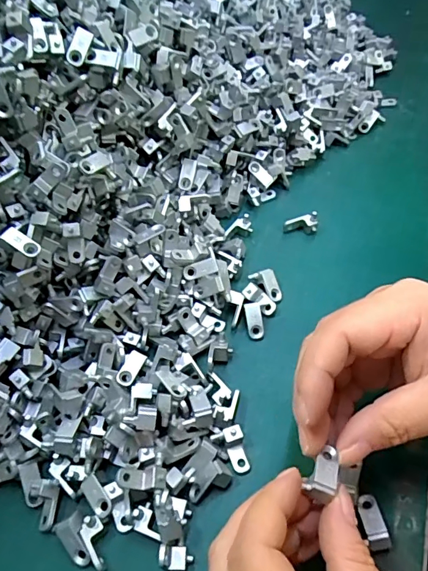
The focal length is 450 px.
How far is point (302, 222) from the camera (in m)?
0.332
